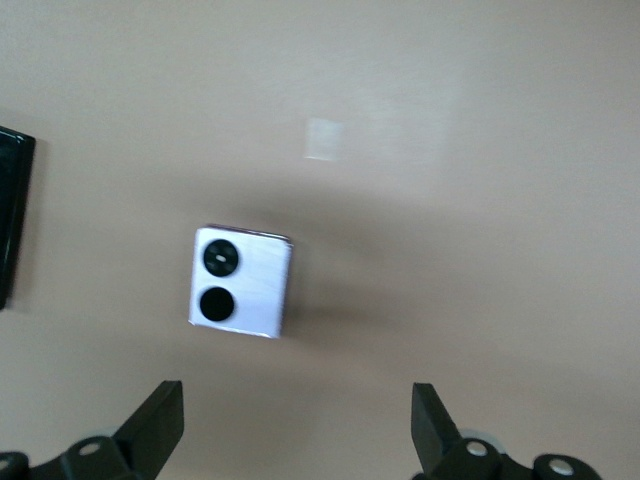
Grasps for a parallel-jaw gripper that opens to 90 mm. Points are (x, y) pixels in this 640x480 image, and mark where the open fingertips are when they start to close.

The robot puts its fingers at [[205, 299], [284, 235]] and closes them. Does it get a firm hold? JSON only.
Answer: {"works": false, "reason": "finger_hits_object"}

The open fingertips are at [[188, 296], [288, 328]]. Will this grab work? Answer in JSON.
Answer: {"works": true}

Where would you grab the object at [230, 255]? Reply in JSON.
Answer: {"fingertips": [[190, 270], [296, 288]]}

